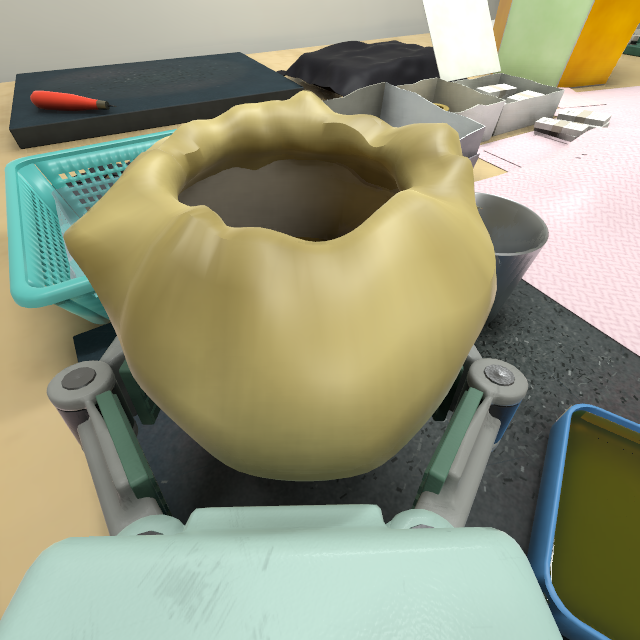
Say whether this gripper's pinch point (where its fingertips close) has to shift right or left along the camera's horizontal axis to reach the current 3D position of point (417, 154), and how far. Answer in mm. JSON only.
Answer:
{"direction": "right", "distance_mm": 34}

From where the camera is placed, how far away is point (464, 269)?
2.64 inches

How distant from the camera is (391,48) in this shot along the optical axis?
0.650 m

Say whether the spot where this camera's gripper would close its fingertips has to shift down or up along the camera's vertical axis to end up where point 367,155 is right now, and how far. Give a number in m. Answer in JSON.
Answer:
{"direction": "up", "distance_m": 0.049}

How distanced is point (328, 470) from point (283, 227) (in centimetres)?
10.9

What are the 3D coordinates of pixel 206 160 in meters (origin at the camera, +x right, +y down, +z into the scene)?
(-0.032, -0.045, 0.100)

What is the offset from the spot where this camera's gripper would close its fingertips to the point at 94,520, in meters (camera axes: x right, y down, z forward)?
(-0.090, 0.088, 0.020)

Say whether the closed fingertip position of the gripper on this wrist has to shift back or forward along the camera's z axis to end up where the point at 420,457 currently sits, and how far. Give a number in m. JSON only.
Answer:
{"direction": "forward", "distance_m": 0.032}

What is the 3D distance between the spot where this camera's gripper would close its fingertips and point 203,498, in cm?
9.1

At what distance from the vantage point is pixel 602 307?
23.7cm

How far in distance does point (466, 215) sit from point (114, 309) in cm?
7.2

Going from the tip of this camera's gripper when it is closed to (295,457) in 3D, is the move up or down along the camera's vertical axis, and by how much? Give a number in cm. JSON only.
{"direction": "down", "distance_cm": 2.3}

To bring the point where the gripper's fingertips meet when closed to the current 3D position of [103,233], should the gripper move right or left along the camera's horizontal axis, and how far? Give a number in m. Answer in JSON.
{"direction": "left", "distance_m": 0.033}

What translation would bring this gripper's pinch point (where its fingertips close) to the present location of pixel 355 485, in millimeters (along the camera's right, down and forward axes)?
(24, 75, 23)

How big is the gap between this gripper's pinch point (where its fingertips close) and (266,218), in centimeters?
4.3

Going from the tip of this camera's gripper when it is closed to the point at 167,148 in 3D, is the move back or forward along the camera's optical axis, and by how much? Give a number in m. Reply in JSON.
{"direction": "back", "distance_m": 0.046}

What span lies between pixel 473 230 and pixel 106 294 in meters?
0.073

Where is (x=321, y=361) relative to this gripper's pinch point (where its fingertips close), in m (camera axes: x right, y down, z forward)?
(0.009, 0.007, -0.082)

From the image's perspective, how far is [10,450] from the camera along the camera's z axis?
17.8 centimetres

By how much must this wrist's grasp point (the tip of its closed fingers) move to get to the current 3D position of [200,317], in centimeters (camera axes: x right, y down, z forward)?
(-1.1, 0.0, -7.7)
